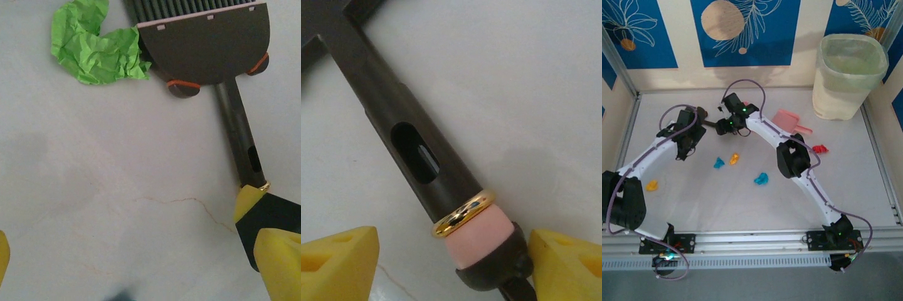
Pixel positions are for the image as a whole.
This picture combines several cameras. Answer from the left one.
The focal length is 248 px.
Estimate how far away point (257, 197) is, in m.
0.19
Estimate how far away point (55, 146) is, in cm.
18.9
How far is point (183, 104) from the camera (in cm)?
23.3
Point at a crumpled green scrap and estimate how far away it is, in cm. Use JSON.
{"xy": [96, 47], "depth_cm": 18.0}
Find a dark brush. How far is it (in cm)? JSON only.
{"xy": [205, 44], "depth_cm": 22.0}
